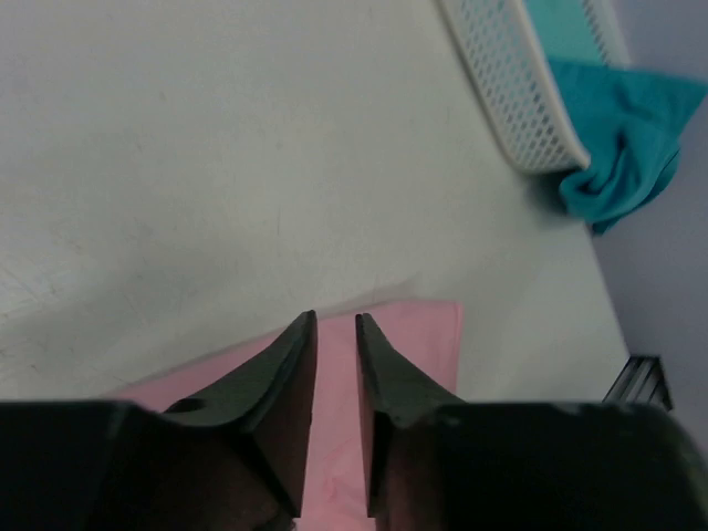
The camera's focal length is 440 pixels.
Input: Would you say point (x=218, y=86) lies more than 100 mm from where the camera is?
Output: Yes
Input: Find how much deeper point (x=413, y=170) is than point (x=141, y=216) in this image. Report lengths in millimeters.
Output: 150 mm
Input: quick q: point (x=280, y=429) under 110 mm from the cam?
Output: Yes
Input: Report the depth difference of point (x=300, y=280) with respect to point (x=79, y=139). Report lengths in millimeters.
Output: 77 mm
